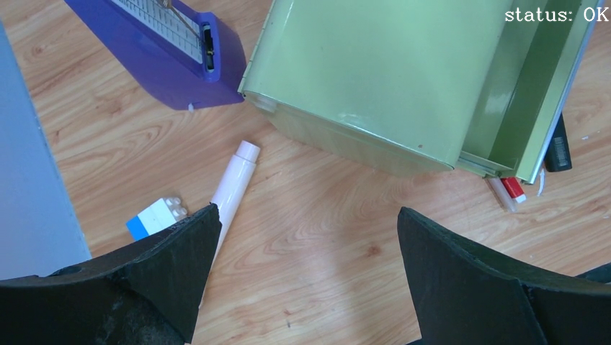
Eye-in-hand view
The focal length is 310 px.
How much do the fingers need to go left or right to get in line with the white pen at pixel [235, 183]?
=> 8.9cm to the left.
